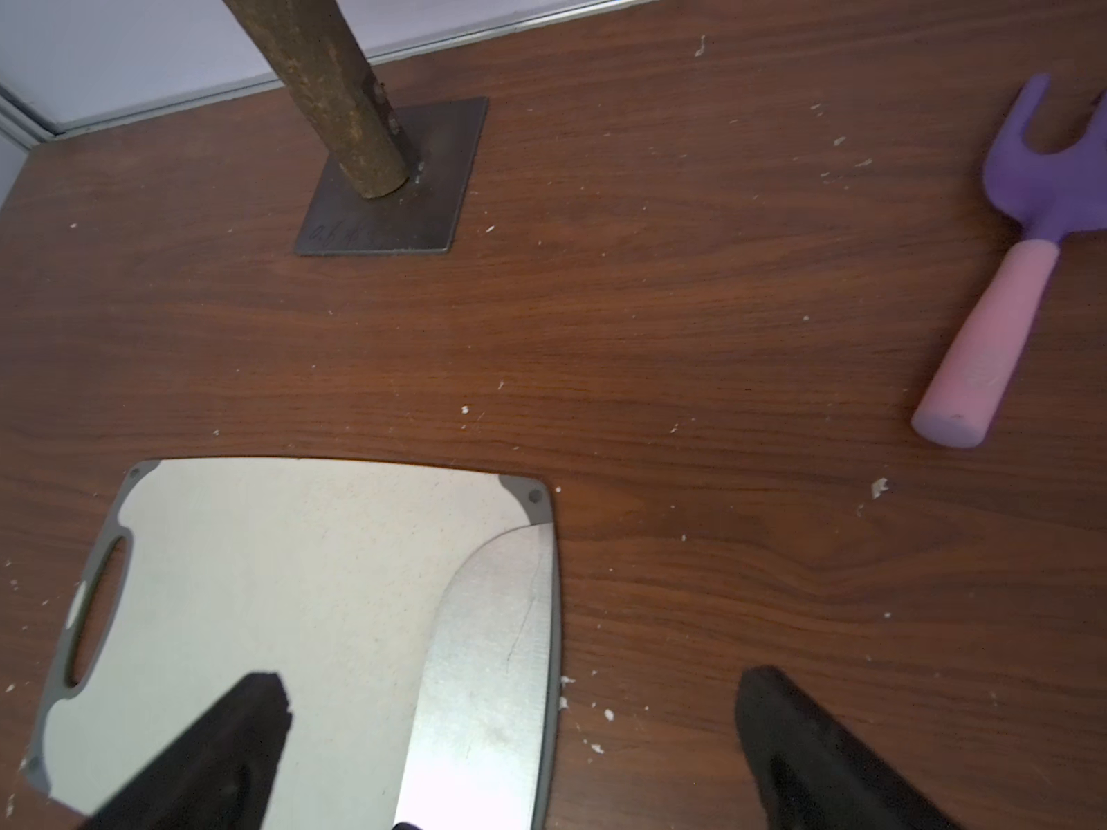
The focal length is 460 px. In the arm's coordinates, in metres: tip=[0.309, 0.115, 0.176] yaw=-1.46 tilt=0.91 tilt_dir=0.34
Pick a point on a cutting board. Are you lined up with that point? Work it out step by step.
Cutting board: pixel (294, 563)
Where the gripper would land if lowered vertically: (587, 656)
Error right in the image ≈ -0.184 m
Error up in the image ≈ 0.047 m
Image right, in the arm's axes = (cos(yaw), sin(yaw)) = (cos(-1.46), sin(-1.46)) = (0.111, -0.994)
Image up, in the arm's axes = (-sin(yaw), cos(yaw)) = (0.994, 0.111)
Move = error right × image right + error up × image up = -0.184 × (0.111, -0.994) + 0.047 × (0.994, 0.111) = (0.026, 0.188) m
Goal = tip + move = (0.309, 0.115) + (0.026, 0.188) = (0.335, 0.303) m
Length of the move = √(0.026² + 0.188²) = 0.190 m
Lined up (within 0.02 m)? 0.190 ≥ 0.02, so no
